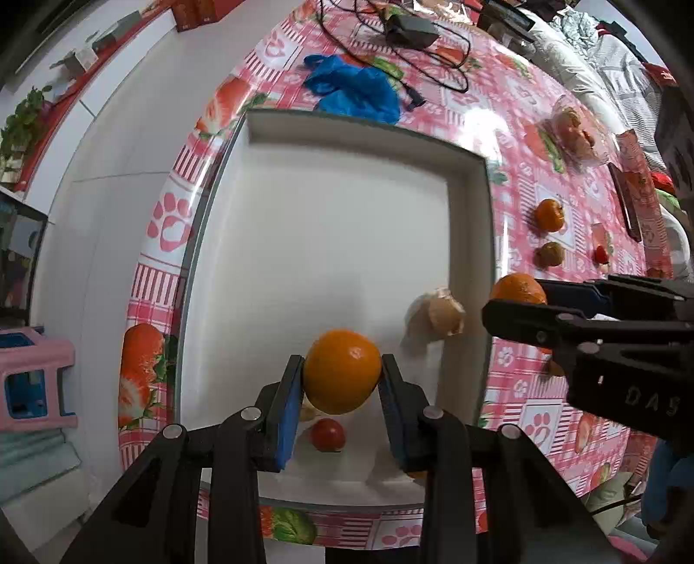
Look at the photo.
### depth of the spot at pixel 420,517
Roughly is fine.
7 in

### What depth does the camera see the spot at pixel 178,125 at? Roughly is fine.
14 in

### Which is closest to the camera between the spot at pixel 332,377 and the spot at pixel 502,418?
the spot at pixel 332,377

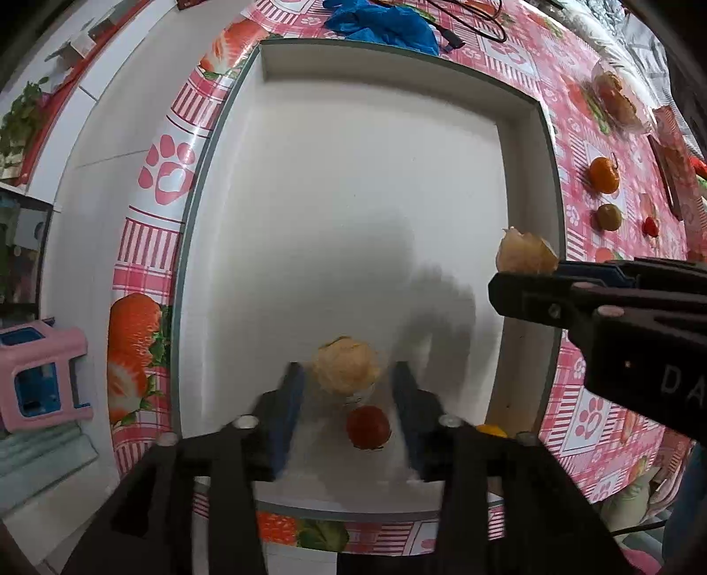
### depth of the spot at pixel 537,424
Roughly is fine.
5 in

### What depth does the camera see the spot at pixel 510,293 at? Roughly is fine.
4 in

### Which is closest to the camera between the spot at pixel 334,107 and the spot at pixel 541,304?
the spot at pixel 541,304

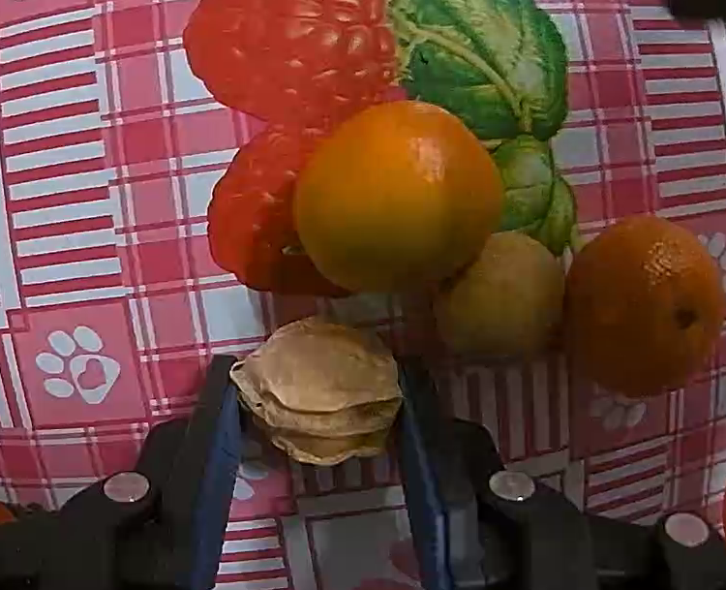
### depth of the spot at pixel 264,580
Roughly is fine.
5 in

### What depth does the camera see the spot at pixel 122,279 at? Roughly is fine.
5 in

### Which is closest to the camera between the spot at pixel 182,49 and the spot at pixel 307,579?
the spot at pixel 182,49

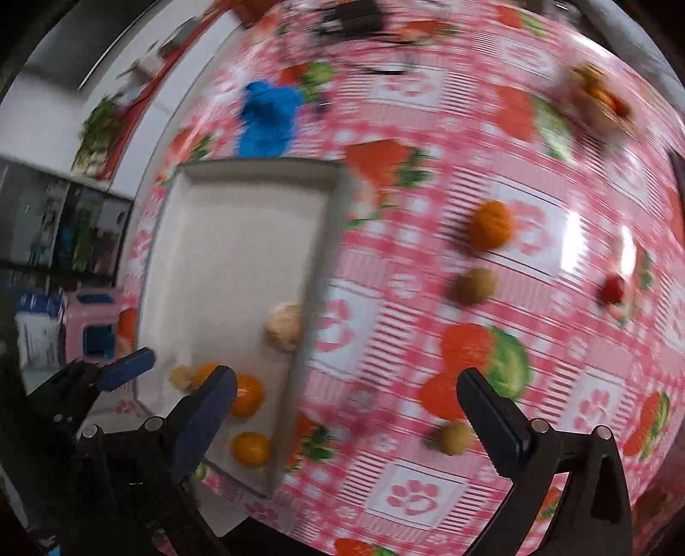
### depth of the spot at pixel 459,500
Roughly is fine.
6 in

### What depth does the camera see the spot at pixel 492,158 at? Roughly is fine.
7 in

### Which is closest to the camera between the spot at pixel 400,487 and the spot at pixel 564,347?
the spot at pixel 564,347

